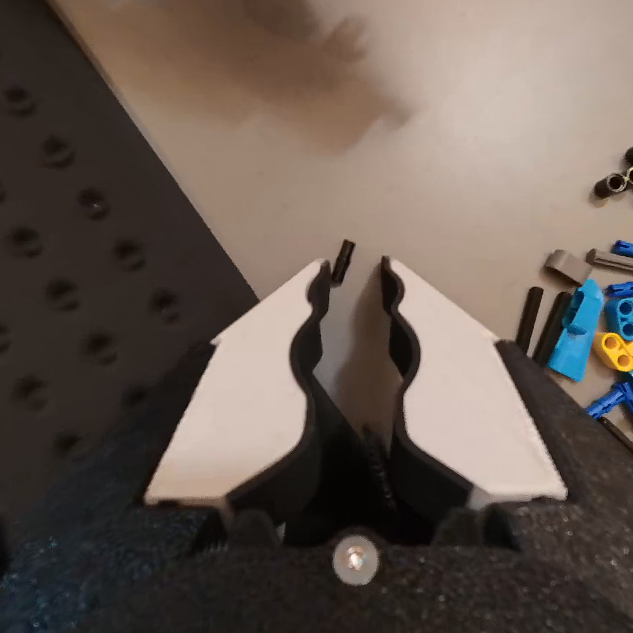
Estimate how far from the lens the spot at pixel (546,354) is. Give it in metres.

about 0.143 m

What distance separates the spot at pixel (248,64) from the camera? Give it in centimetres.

about 15.8 cm

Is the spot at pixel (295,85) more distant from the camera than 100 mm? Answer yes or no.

yes

